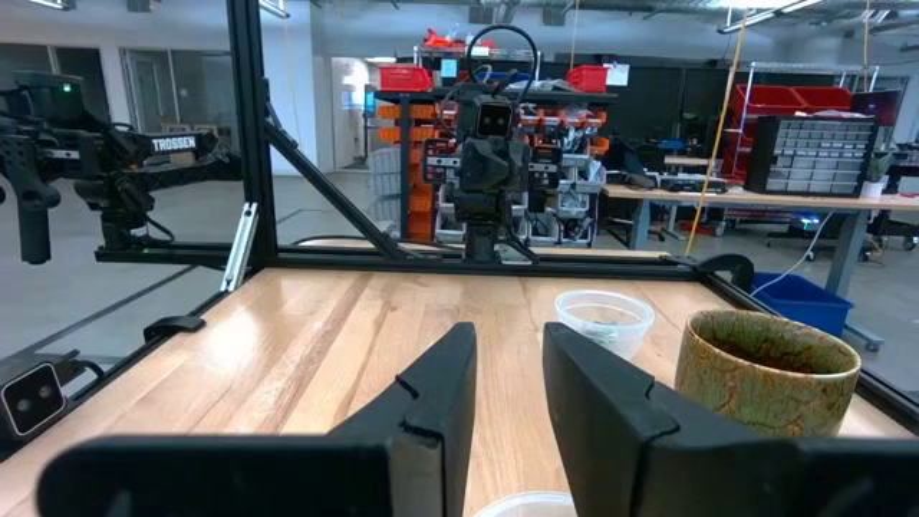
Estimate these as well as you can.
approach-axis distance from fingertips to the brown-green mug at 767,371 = 13.6 centimeters
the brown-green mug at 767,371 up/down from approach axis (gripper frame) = 10.0 centimeters down
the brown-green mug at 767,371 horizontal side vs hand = right
